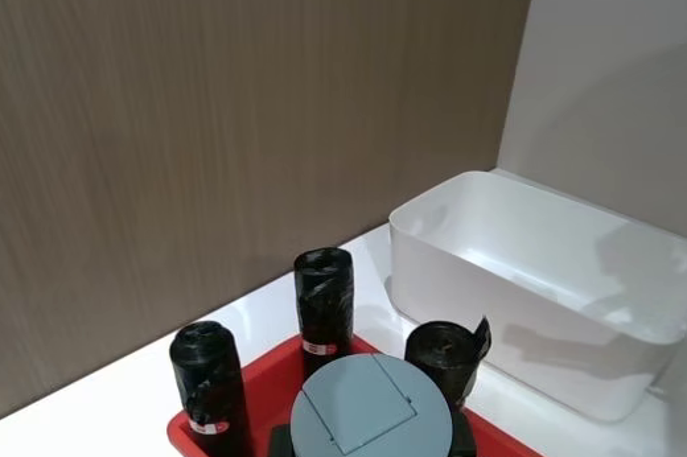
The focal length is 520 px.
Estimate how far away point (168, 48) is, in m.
0.436
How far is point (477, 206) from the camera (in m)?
0.675
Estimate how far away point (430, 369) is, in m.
0.321
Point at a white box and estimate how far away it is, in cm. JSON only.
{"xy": [588, 295], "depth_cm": 62.6}
